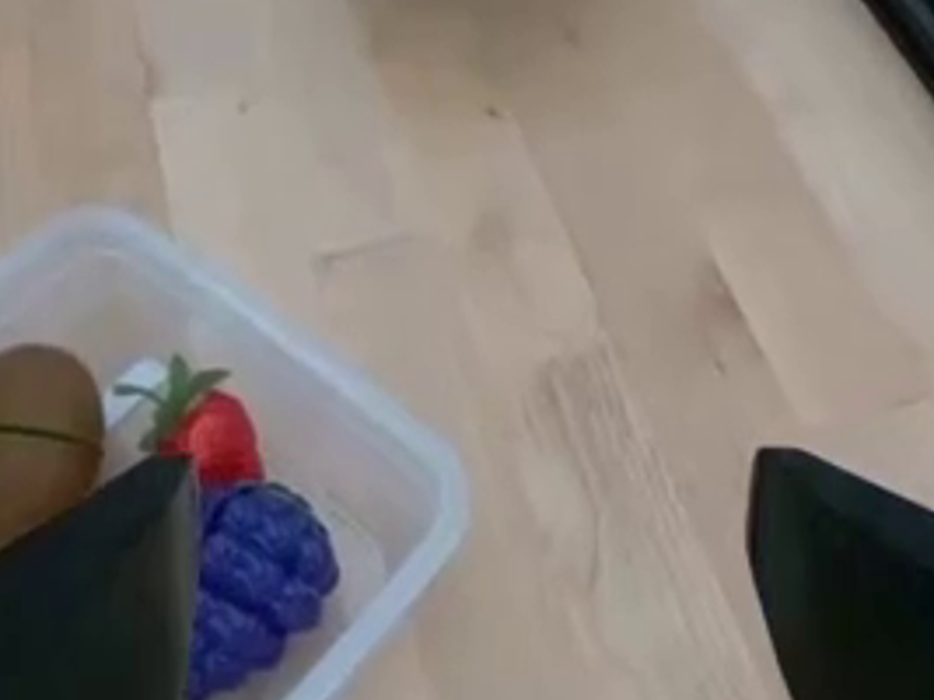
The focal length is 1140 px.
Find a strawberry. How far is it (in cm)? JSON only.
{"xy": [204, 425], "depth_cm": 35.0}
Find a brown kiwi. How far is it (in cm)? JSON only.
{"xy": [26, 432], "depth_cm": 33.2}
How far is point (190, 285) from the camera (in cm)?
37.7
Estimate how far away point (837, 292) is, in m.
0.398
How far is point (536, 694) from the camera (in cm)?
33.0
